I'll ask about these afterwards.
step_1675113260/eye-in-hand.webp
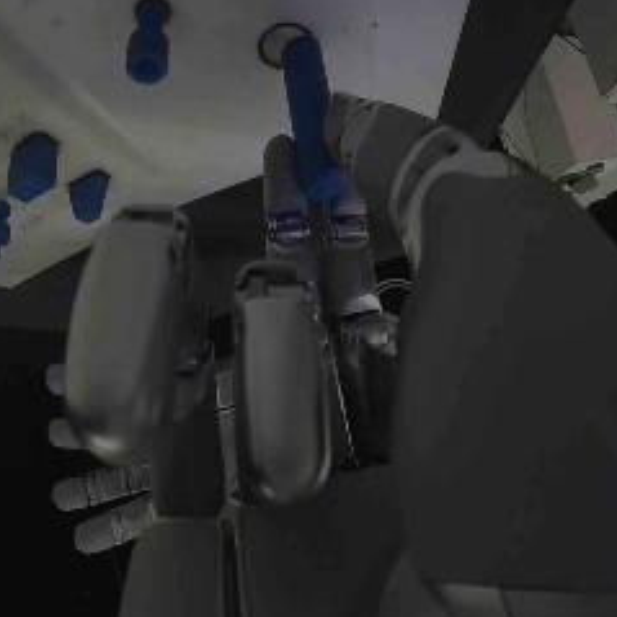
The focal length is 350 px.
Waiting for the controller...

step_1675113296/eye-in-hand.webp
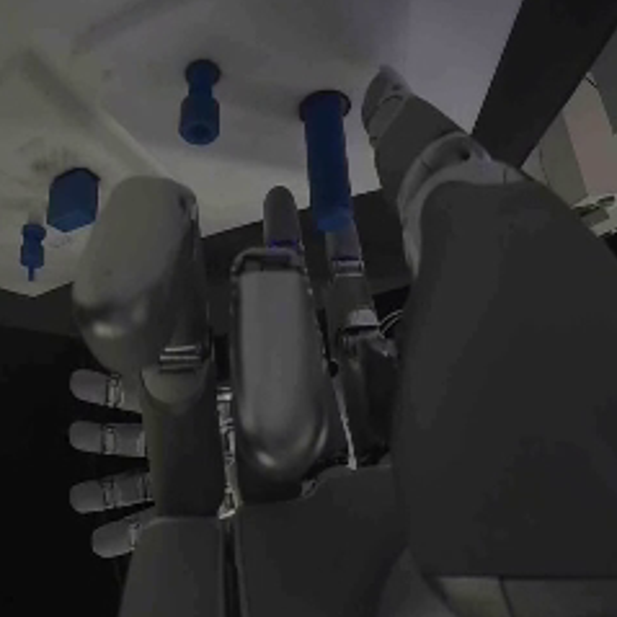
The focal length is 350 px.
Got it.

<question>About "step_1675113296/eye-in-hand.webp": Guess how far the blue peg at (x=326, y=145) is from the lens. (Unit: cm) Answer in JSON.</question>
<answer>{"estimate_cm": 12.0}</answer>
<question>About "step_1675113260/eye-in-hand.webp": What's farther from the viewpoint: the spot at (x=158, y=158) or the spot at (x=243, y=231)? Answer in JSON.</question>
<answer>{"estimate": "spot at (x=243, y=231)"}</answer>
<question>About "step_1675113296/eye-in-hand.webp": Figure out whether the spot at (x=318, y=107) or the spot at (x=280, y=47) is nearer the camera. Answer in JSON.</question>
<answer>{"estimate": "spot at (x=280, y=47)"}</answer>
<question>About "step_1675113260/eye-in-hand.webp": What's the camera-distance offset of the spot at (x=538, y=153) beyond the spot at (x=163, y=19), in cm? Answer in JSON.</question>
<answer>{"estimate_cm": 109.3}</answer>
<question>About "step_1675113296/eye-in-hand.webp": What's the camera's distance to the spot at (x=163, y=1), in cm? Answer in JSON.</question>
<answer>{"estimate_cm": 8.3}</answer>
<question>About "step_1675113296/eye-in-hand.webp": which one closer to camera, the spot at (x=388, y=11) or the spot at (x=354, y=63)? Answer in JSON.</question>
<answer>{"estimate": "spot at (x=388, y=11)"}</answer>
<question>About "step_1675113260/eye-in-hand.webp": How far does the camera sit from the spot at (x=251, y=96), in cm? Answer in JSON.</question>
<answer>{"estimate_cm": 14.9}</answer>
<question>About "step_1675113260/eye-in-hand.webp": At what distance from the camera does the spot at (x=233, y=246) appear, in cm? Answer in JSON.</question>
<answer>{"estimate_cm": 34.4}</answer>
